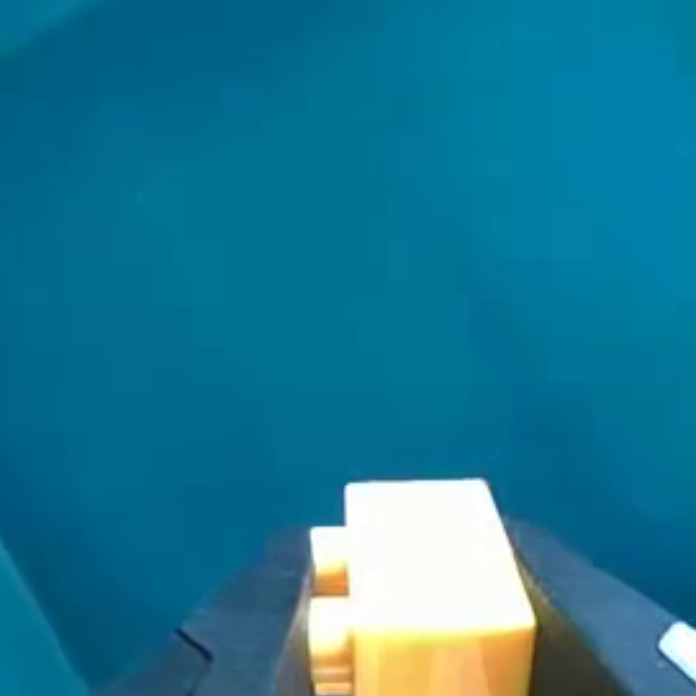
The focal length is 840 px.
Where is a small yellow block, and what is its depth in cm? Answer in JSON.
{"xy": [440, 602], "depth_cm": 8.4}
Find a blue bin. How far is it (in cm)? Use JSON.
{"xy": [29, 255], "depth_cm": 16.1}
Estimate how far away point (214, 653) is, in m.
0.070
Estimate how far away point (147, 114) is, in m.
0.159
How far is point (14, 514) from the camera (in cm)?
16.4
